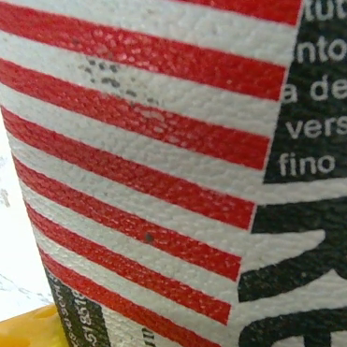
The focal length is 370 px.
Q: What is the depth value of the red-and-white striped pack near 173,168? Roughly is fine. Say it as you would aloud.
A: fifty-three millimetres
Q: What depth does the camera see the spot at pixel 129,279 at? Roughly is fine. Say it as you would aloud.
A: sixty-two millimetres
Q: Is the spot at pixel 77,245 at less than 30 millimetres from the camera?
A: no
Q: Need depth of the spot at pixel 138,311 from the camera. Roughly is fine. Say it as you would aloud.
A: sixty-three millimetres
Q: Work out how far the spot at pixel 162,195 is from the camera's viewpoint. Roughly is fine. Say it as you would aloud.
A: fifty-five millimetres
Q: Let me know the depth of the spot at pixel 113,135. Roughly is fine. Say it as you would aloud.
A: fifty-six millimetres
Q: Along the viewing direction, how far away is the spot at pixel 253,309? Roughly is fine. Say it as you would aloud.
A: fifty-three millimetres
